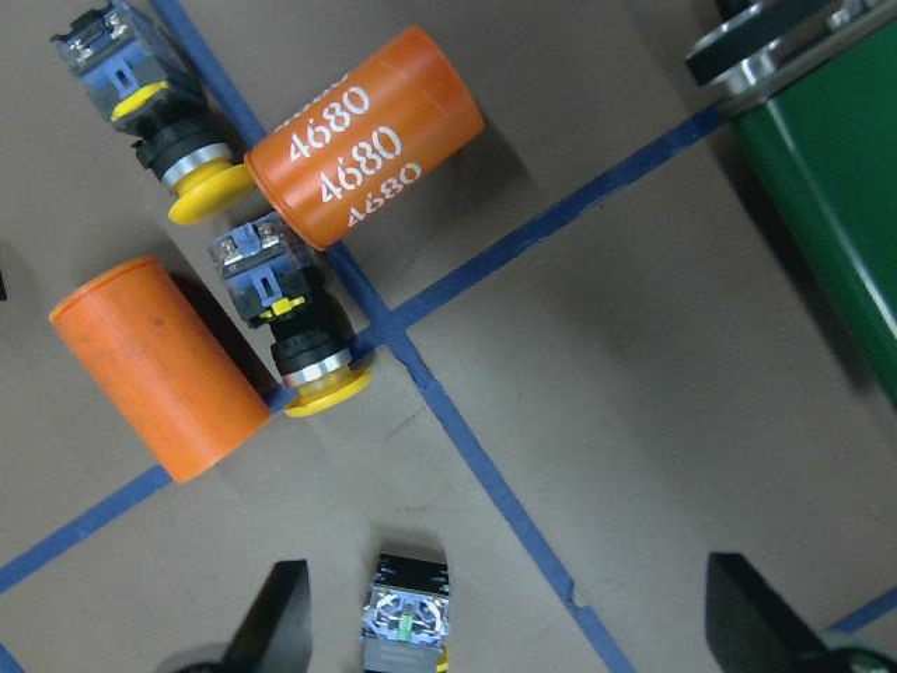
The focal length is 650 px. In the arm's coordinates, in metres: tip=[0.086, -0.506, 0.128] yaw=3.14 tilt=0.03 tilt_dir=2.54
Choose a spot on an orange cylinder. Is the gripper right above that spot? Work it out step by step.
Orange cylinder: at (402, 111)
Going straight down, the gripper lands at: (475, 430)
Offset right in the image ≈ -0.025 m
Offset up in the image ≈ 0.129 m
Image right, in the arm's axes = (cos(yaw), sin(yaw)) = (cos(3.14), sin(3.14)) = (-1.000, 0.002)
Image up, in the arm's axes = (-sin(yaw), cos(yaw)) = (-0.002, -1.000)
Move = offset right × image right + offset up × image up = -0.025 × (-1.000, 0.002) + 0.129 × (-0.002, -1.000) = (0.025, -0.129) m
Target = tip + move = (0.086, -0.506) + (0.025, -0.129) = (0.111, -0.635) m
Length of the move = √(0.025² + (-0.129)²) = 0.131 m
Lined up (within 0.02 m)? 0.131 ≥ 0.02, so no
